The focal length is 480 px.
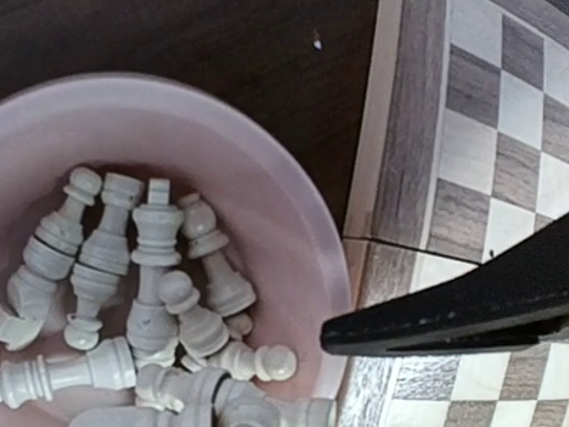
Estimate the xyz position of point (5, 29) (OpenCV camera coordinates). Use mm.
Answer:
(-104, -71, 152)

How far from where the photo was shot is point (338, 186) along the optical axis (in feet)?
0.646

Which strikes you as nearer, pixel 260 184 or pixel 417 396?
pixel 260 184

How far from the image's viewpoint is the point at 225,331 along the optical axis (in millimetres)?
151

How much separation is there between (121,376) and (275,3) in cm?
15.6

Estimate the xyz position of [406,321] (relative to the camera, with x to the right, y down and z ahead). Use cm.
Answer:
(2.4, 2.1, 9.2)

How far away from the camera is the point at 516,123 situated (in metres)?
0.201

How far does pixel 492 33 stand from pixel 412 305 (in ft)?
0.530

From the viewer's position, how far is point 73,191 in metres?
0.141

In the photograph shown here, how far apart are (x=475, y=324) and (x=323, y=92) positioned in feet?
0.435

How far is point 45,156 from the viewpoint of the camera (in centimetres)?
13.1

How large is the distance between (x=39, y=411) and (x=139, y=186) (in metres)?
0.083

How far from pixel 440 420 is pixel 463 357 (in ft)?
0.093

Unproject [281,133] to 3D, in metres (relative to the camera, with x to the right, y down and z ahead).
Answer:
(-0.001, -0.031, 0.189)

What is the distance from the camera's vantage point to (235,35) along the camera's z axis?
0.183 metres

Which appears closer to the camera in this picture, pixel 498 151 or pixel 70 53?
pixel 70 53

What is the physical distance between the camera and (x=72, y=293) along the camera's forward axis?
14.6 cm

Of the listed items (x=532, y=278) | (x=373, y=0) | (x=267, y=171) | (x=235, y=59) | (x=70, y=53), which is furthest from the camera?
(x=373, y=0)

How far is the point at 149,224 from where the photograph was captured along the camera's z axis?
0.479ft

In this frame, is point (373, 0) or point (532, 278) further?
point (373, 0)

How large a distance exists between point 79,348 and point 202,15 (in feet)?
0.436

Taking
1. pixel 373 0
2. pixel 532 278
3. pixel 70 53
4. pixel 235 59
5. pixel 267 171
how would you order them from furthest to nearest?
pixel 373 0 → pixel 235 59 → pixel 70 53 → pixel 267 171 → pixel 532 278

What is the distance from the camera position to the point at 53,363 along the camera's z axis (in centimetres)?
13.8
